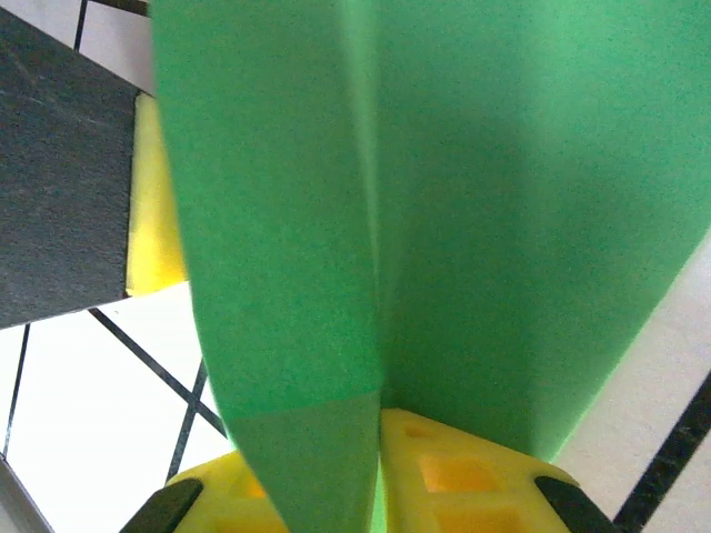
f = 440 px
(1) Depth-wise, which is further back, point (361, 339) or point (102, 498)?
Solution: Point (102, 498).
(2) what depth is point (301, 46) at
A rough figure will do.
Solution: 10 cm.
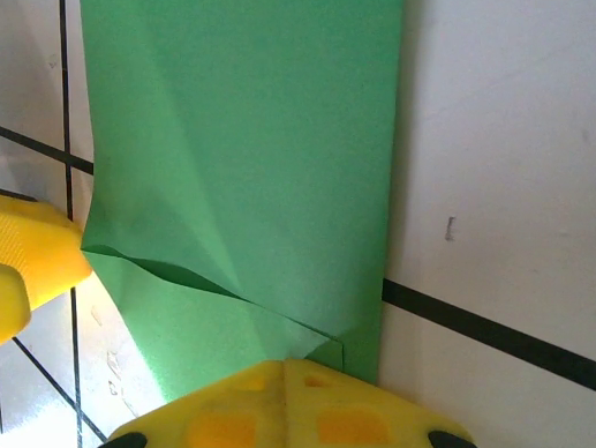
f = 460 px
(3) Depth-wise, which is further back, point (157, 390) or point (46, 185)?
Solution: Point (46, 185).
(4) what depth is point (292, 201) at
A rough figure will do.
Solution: 9 cm.
